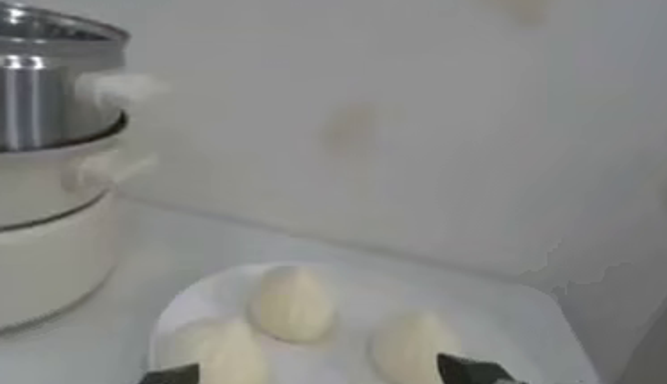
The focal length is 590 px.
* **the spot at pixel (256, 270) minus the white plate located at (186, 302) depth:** 7.4 cm.
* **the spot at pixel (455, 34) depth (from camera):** 65.8 cm.
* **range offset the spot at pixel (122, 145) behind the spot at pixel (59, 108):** 6.6 cm.
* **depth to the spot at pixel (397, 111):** 68.8 cm.
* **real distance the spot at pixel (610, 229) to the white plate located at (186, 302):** 49.0 cm.
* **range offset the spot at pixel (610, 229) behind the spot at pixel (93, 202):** 22.8 cm.
